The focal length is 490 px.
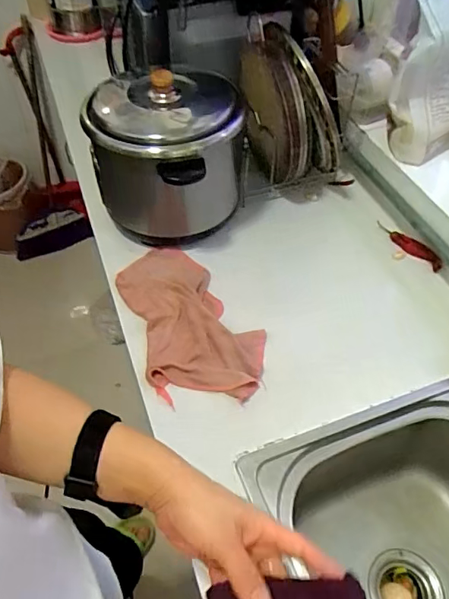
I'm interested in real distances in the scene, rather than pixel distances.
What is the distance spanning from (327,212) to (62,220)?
4.128 ft

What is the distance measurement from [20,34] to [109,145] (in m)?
1.22

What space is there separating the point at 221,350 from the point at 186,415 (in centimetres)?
11.0

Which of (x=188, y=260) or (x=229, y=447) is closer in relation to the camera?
(x=229, y=447)

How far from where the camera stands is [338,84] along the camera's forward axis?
36.74 inches

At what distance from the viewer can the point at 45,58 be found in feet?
5.30

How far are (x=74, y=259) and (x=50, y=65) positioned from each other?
0.72 metres

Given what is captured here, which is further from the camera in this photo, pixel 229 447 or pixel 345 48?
pixel 345 48

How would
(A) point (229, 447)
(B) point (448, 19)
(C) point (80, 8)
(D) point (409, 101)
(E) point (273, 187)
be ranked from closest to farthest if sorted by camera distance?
(A) point (229, 447) < (B) point (448, 19) < (D) point (409, 101) < (E) point (273, 187) < (C) point (80, 8)

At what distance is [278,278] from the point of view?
93.6cm

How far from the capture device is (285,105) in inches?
33.61

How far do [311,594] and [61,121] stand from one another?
1.74 meters

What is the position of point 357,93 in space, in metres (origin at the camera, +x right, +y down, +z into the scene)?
(0.258, -0.400, 0.937)

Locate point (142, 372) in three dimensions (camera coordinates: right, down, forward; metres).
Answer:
(-0.122, 0.108, 0.721)

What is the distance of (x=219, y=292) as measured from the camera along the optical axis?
2.912 feet

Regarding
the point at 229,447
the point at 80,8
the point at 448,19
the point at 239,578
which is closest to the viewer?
the point at 239,578

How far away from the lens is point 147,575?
126.8 cm

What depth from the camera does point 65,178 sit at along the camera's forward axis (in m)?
1.97

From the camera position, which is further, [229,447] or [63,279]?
[63,279]

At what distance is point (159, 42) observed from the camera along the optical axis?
924mm

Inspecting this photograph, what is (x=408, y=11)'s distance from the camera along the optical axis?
1.08 meters

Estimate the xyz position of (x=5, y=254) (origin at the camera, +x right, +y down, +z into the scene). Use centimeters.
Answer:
(-90.6, -18.6, 200.4)

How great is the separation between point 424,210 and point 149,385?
59.1cm
